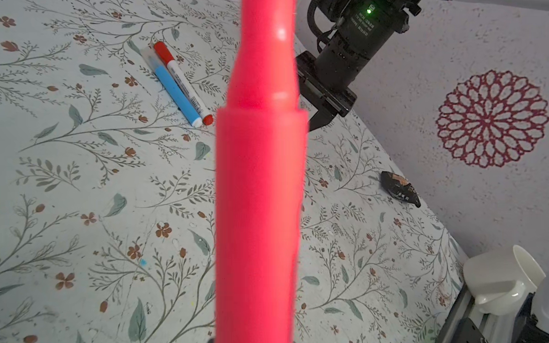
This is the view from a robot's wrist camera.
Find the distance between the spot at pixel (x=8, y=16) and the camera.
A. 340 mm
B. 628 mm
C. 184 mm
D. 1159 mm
A. 340 mm
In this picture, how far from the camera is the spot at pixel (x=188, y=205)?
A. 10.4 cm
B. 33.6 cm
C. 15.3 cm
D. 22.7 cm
B. 33.6 cm
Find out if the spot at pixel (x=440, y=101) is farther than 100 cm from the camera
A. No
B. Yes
A. No
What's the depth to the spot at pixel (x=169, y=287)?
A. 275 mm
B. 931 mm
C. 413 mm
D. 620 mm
A. 275 mm
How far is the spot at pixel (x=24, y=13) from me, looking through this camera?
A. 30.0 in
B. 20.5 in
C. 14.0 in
C. 14.0 in
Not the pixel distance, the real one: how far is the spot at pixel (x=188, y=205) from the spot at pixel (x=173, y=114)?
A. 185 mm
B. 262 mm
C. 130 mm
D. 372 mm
C. 130 mm
